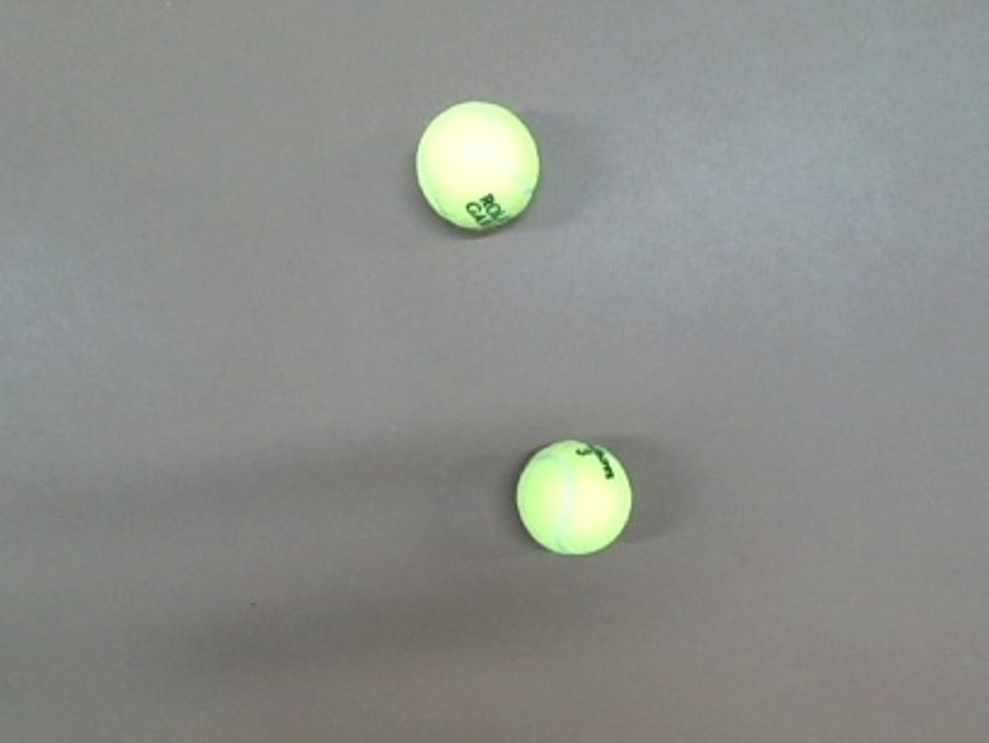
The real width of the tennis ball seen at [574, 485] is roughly 6.4 cm.
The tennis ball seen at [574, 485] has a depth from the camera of 52.9 cm.
